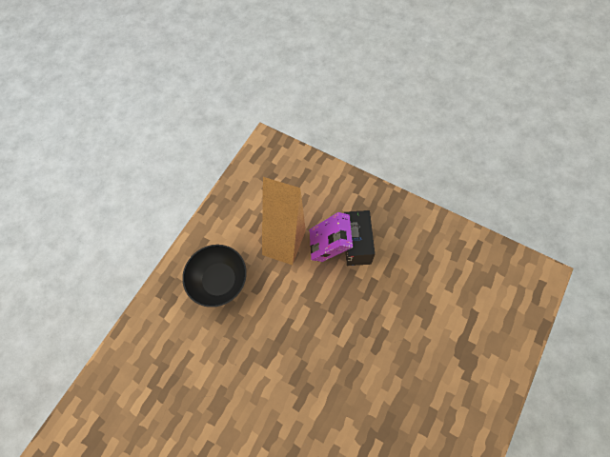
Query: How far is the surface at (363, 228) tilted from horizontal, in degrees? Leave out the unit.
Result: 0
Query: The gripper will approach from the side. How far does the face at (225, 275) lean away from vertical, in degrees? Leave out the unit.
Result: 90
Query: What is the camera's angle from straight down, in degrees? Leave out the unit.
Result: 22
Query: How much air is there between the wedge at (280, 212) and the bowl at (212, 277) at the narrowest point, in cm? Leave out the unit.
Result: 4.6
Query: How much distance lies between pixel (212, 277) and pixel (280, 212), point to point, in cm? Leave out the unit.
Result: 21.2
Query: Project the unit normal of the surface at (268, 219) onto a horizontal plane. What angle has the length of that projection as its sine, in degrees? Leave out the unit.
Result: 68
